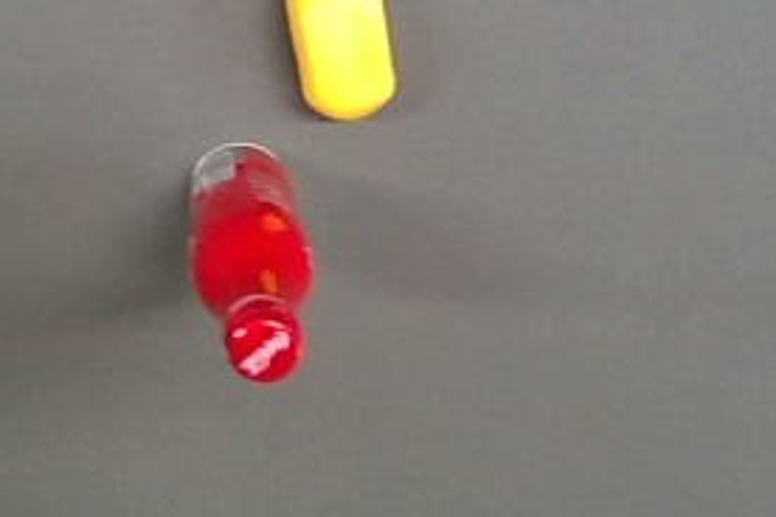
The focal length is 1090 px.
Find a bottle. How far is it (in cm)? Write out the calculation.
Location: (254, 257)
Edges: (189, 262), (313, 262)
Apparent span = 313 − 189 = 124 px
Physical span ≈ 5.1 cm
Distance from the camera = focal length × physical span ÷ apparent span = 1090 × 5.1 ÷ 124 = 44.8 cm
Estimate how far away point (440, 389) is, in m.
0.609
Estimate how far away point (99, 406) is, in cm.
60.0
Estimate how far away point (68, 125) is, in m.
0.544
